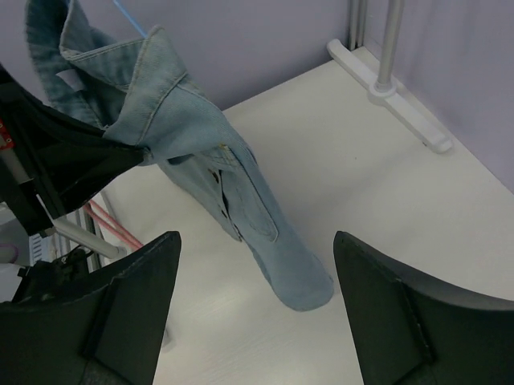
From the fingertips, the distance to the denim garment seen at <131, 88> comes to 169 millimetres.
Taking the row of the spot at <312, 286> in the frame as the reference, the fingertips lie above it.
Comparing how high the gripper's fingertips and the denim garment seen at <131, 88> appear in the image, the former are lower.
